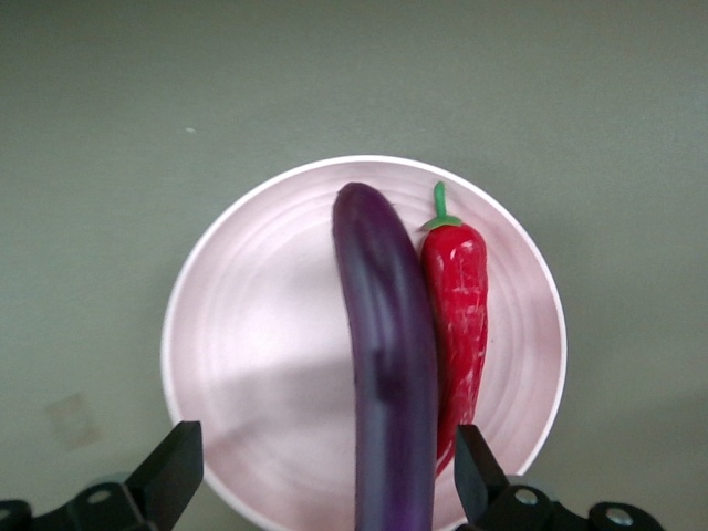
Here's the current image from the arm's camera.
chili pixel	(456, 321)
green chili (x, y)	not in the image
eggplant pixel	(386, 365)
